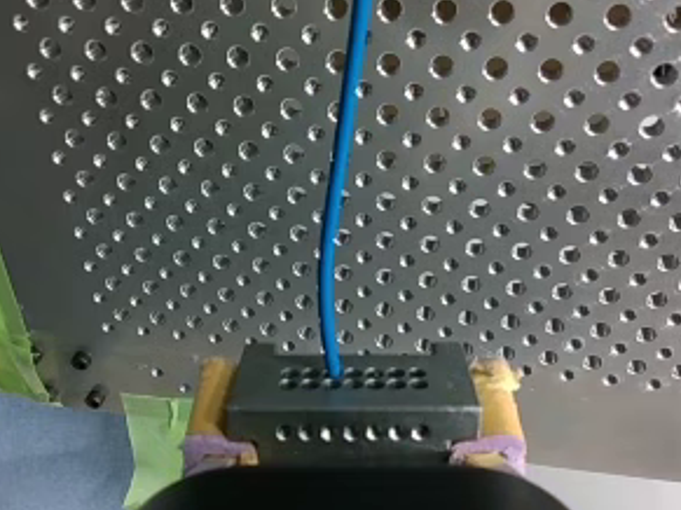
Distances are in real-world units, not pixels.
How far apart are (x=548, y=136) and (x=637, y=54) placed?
1.65 inches

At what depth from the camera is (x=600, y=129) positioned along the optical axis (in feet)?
0.904

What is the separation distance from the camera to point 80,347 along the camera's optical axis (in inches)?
15.49

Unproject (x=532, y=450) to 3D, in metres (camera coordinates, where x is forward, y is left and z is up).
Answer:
(0.376, -0.103, -0.105)

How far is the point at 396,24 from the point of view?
26.6cm

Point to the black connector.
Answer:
(352,387)

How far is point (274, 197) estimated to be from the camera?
316 millimetres

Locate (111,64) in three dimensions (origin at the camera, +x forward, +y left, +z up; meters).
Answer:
(0.295, 0.094, 0.078)

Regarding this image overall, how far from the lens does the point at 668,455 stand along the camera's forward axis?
0.361 metres

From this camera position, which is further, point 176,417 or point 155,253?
point 176,417

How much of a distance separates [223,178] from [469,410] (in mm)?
235

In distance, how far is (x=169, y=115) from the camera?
0.303 metres

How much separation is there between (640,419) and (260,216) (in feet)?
0.702

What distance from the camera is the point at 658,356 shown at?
328 millimetres

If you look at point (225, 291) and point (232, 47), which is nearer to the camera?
point (232, 47)

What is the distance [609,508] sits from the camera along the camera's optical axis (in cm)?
39.9

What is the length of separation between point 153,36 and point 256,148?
0.196 feet

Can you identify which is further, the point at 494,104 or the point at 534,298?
the point at 534,298
